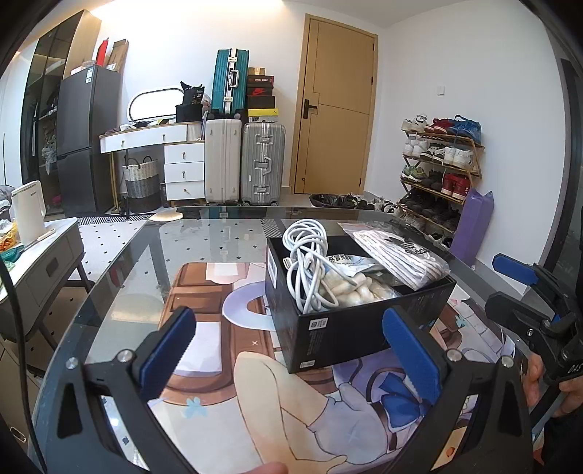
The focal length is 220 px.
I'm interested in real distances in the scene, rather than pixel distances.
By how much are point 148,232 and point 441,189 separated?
1680 millimetres

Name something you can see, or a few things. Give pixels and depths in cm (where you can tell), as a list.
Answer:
- white kettle (29,212)
- coiled white cable (306,263)
- shoe rack (441,164): 124.3 cm
- black cardboard box (364,328): 16.3 cm

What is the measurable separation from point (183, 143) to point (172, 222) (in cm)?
142.3

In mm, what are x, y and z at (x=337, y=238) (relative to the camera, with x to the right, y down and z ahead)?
(55, -4, 256)

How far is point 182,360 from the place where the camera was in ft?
0.532

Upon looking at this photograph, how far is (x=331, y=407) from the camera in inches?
5.49

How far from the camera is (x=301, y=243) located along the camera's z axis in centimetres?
19.2

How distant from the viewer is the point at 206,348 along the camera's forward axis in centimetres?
18.1

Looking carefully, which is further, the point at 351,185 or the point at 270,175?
the point at 351,185

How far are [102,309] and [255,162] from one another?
1.682 metres

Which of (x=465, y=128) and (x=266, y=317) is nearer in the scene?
(x=266, y=317)

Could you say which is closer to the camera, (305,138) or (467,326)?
(467,326)

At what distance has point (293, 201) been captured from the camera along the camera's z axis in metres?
2.187

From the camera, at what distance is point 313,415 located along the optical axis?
0.133m

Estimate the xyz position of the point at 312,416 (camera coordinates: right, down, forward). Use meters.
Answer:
(0.017, 0.132, 0.132)

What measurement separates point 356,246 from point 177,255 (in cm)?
26.9

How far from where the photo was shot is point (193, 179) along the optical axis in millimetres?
1668

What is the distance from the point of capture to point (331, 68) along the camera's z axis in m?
1.843
